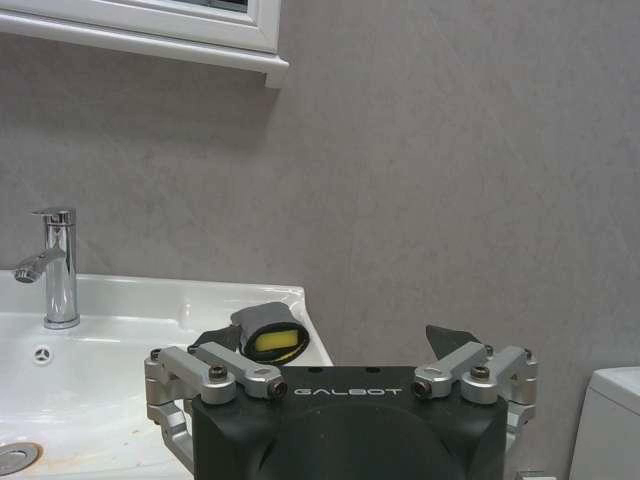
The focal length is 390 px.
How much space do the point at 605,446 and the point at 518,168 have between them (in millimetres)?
640

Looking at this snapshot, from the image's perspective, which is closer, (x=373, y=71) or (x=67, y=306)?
(x=67, y=306)

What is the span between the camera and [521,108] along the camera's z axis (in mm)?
792

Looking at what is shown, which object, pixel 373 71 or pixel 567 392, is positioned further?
pixel 567 392

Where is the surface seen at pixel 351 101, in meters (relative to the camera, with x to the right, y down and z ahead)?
(0.071, -0.268, 0.735)

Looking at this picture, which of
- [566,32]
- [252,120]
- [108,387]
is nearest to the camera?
[108,387]

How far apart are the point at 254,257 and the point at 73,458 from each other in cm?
40.4

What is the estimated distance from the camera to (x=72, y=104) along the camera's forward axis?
0.657 metres

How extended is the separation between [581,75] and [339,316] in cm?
71.0

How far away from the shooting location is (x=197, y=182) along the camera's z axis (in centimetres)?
70.8

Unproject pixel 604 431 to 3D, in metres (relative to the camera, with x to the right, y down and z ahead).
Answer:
(0.640, 0.416, 0.852)

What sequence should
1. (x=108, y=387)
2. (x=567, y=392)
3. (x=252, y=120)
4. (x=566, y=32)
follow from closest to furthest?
(x=108, y=387) < (x=252, y=120) < (x=566, y=32) < (x=567, y=392)

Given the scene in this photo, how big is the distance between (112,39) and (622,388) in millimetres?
1147

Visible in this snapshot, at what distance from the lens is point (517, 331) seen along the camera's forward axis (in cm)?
86.6

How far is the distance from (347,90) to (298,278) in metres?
0.370

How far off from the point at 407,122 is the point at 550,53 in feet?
1.105

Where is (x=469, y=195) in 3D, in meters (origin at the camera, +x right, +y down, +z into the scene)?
(0.320, -0.098, 0.801)

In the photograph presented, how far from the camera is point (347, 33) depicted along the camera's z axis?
0.716m

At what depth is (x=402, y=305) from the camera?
813 millimetres

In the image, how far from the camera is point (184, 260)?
0.724 m

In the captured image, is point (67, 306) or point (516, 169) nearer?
point (67, 306)

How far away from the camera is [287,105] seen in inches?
28.21

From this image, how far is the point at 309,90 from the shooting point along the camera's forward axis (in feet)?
2.360
